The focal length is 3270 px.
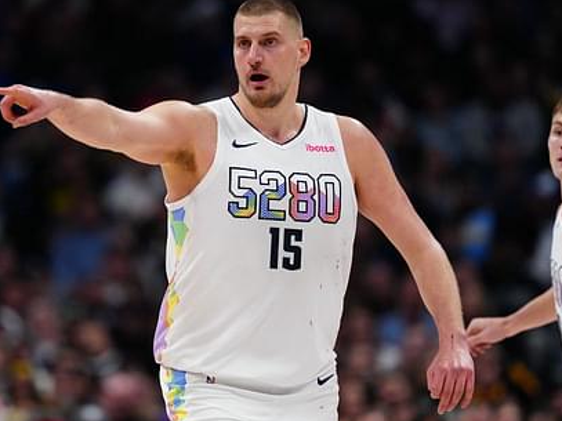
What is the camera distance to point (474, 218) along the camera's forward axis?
30227mm

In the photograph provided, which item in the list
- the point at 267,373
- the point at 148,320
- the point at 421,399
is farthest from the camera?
the point at 148,320

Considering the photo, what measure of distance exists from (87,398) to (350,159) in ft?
37.8

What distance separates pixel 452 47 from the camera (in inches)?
1353

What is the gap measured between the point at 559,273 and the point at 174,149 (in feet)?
7.97

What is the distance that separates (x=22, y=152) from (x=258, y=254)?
66.0ft

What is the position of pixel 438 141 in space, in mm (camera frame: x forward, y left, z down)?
(32226, -1547, -679)

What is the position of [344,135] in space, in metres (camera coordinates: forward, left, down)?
(14.56, -0.28, -0.33)

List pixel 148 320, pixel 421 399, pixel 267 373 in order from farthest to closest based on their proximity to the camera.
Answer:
pixel 148 320
pixel 421 399
pixel 267 373

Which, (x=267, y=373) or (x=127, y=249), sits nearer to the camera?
(x=267, y=373)

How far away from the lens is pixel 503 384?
25.1 meters

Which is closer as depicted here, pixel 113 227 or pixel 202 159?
pixel 202 159

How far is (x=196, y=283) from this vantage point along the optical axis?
13.9 meters

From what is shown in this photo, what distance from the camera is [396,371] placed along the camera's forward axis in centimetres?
2578

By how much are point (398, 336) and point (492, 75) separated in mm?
5573

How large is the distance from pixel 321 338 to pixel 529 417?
27.5 feet

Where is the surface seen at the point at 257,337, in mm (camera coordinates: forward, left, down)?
(13811, 99, 536)

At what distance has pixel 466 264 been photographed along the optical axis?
2824 centimetres

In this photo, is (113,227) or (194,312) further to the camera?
(113,227)

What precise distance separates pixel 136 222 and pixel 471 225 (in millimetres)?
3485

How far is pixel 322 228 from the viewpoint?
14.0m

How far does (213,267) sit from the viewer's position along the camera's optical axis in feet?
45.5

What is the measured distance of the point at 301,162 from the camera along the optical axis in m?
14.2
